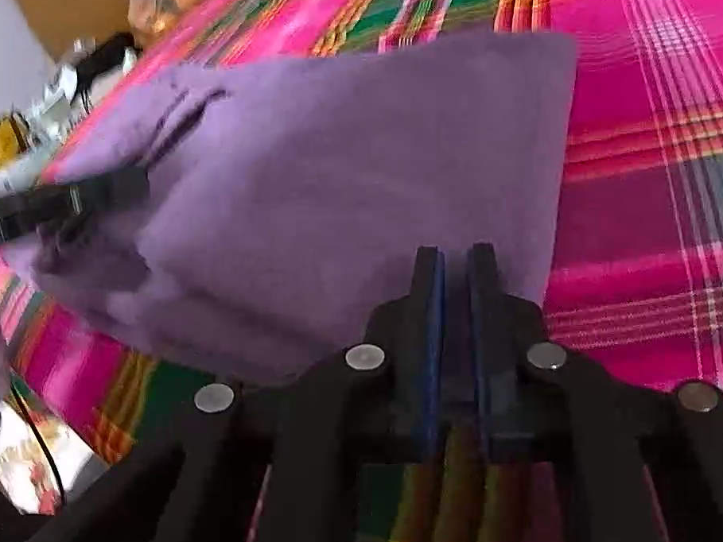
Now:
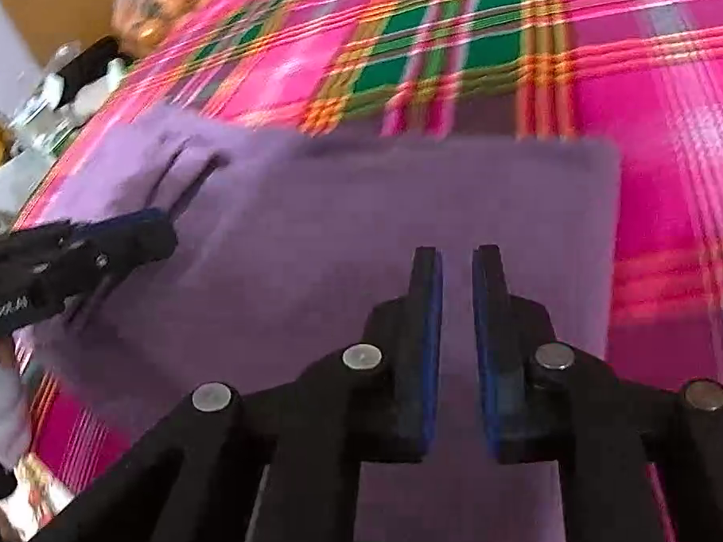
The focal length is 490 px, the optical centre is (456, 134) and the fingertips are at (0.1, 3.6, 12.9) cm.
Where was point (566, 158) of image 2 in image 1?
[526, 46]
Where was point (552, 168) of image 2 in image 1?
[518, 57]
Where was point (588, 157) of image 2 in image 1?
[545, 43]
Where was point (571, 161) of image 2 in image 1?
[530, 47]
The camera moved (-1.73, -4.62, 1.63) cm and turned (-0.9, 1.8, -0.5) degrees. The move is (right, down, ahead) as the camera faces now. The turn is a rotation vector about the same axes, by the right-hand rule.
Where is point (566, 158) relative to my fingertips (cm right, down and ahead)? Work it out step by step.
Same point in image 1: (526, 46)
Lens distortion: small
Corrected for the turn = (526, 46) rotated by (0.9, -1.8, 0.5) degrees = (511, 39)
Parallax in y = 39 - 158 = -119 px
Pixels from centre = 39 - 134 = -95 px
Depth = (focal length * move down - pixels from centre * move ahead) / parallax = (490 * (-4.62) - (-95) * 1.63) / (-119) = (-2263.8 - (-154.85)) / (-119) = -2108.95 / (-119) = 17.7 cm
Right of the camera = (x - centre x) * depth / focal length = (566 - 456) * 17.7 / 490 = 4.0 cm
Down from the camera = (y - centre y) * depth / focal length = (158 - 134) * 17.7 / 490 = 0.9 cm
From the fingertips = (right, down, depth) - fingertips = (4.0, 0.9, 17.7) - (0.1, 3.6, 12.9) = (3.9, -2.7, 4.8) cm
If I closed now, would that point be between the fingertips? no
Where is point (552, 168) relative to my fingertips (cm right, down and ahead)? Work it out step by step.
Same point in image 1: (518, 57)
Lens distortion: small
Corrected for the turn = (518, 57) rotated by (0.9, -1.8, 0.5) degrees = (503, 50)
Parallax in y = 50 - 168 = -118 px
Pixels from centre = 50 - 134 = -84 px
Depth = (focal length * move down - pixels from centre * move ahead) / parallax = (490 * (-4.62) - (-84) * 1.63) / (-118) = (-2263.8 - (-136.92)) / (-118) = -2126.88 / (-118) = 18.0 cm
Right of the camera = (x - centre x) * depth / focal length = (552 - 456) * 18.0 / 490 = 3.5 cm
Down from the camera = (y - centre y) * depth / focal length = (168 - 134) * 18.0 / 490 = 1.2 cm
From the fingertips = (right, down, depth) - fingertips = (3.5, 1.2, 18.0) - (0.1, 3.6, 12.9) = (3.4, -2.4, 5.1) cm
If I closed now, would that point be between the fingertips? no
